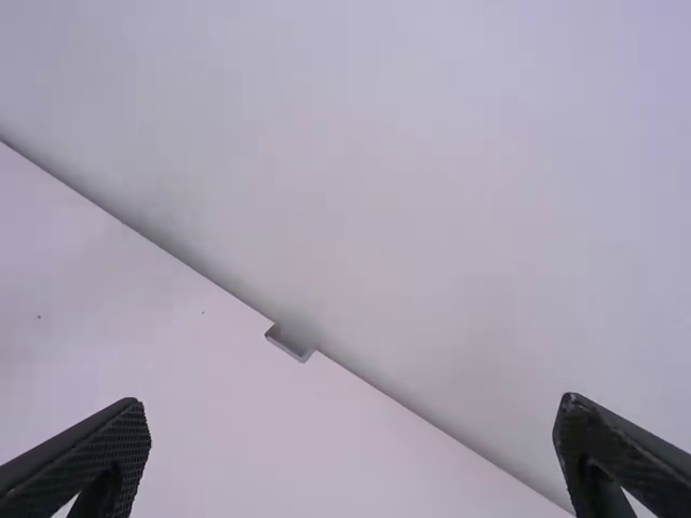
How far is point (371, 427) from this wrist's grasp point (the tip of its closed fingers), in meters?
0.44

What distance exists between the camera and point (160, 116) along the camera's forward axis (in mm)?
536

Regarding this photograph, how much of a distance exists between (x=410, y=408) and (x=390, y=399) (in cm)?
4.3

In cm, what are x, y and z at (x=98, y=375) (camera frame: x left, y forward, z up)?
(25.8, 43.7, -11.6)

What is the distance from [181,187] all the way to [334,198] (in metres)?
0.23

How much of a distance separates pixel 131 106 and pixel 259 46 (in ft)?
0.72

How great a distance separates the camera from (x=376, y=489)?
44.7cm

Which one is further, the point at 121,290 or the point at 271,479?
the point at 121,290

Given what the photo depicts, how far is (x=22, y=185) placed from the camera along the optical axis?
60.5 centimetres

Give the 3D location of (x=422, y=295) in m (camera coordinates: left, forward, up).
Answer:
(-0.087, 0.487, -0.036)

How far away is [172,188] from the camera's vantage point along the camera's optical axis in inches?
22.93

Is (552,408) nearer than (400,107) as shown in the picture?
No

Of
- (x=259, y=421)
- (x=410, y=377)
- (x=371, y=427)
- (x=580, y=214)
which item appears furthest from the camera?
(x=410, y=377)

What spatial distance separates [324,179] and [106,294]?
30.2 cm

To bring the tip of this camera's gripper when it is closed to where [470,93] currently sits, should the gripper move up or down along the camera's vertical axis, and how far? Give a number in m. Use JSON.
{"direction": "up", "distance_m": 0.188}

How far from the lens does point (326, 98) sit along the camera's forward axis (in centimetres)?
43.6

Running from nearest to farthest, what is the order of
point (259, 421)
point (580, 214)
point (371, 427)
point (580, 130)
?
point (580, 130)
point (580, 214)
point (259, 421)
point (371, 427)

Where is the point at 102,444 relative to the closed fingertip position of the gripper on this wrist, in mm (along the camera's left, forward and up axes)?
(47, -16, 1)

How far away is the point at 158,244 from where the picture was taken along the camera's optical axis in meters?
0.65

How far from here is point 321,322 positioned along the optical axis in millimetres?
571

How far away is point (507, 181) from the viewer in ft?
1.30

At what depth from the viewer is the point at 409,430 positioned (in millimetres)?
519

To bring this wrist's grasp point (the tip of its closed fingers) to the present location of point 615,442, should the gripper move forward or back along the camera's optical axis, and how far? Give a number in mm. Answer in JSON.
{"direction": "back", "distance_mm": 22}

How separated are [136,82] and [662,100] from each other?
558 mm

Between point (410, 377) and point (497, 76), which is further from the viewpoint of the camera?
point (410, 377)

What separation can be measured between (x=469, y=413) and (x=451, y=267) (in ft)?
0.67

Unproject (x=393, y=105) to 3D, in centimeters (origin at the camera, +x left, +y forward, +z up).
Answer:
(-4.5, 41.1, 15.4)
